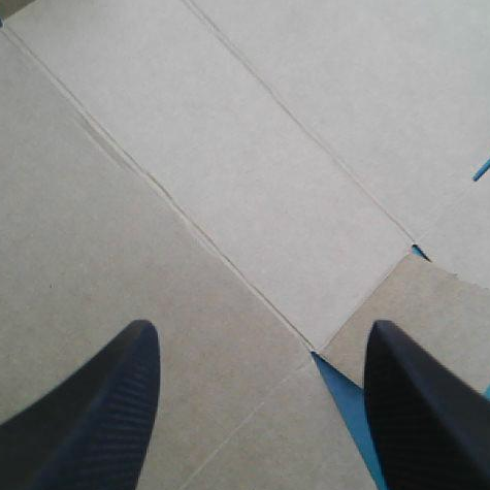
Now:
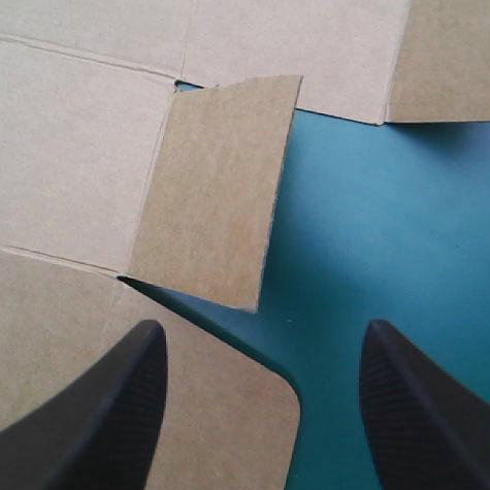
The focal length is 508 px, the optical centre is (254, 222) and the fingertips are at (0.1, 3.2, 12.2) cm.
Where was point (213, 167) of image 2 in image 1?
[437, 330]
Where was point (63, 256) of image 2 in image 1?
[284, 315]
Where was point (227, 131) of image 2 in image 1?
[458, 313]
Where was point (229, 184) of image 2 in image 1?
[449, 350]
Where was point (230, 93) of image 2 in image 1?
[468, 288]
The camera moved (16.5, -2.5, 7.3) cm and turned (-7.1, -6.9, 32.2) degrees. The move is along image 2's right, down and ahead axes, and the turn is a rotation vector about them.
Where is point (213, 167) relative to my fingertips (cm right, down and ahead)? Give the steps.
Same point in image 1: (437, 330)
Lens distortion: small
Corrected for the turn = (437, 330) rotated by (7.1, 6.9, -32.2) degrees = (519, 137)
Parallax in x = 519 - 213 = 306 px
Pixels from centre = 519 - 254 = 265 px
Depth = (focal length * move right - pixels from centre * move ahead) / parallax = (508 * 16.5 - 265 * 7.3) / 306 = (8382 - 1934.5) / 306 = 6447.5 / 306 = 21.1 cm
Right of the camera = (x - centre x) * depth / focal length = (213 - 254) * 21.1 / 508 = -1.7 cm
Down from the camera = (y - centre y) * depth / focal length = (167 - 222) * 21.1 / 508 = -2.3 cm
From the fingertips = (right, down, depth) - fingertips = (-1.7, -2.3, 21.1) - (0.1, 3.2, 12.2) = (-1.8, -5.5, 8.9) cm
Would the fingertips close on that exact spot? no
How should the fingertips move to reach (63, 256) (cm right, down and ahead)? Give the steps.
Same point in image 1: (284, 315)
Lens distortion: small
Corrected for the turn = (284, 315) rotated by (7.1, 6.9, -32.2) degrees = (371, 208)
Parallax in x = 371 - 63 = 308 px
Pixels from centre = 371 - 254 = 117 px
Depth = (focal length * move right - pixels from centre * move ahead) / parallax = (508 * 16.5 - 117 * 7.3) / 308 = (8382 - 854.1) / 308 = 7527.9 / 308 = 24.4 cm
Right of the camera = (x - centre x) * depth / focal length = (63 - 254) * 24.4 / 508 = -9.2 cm
Down from the camera = (y - centre y) * depth / focal length = (256 - 222) * 24.4 / 508 = 1.6 cm
From the fingertips = (right, down, depth) - fingertips = (-9.2, 1.6, 24.4) - (0.1, 3.2, 12.2) = (-9.3, -1.6, 12.2) cm
Would the fingertips close on that exact spot? no
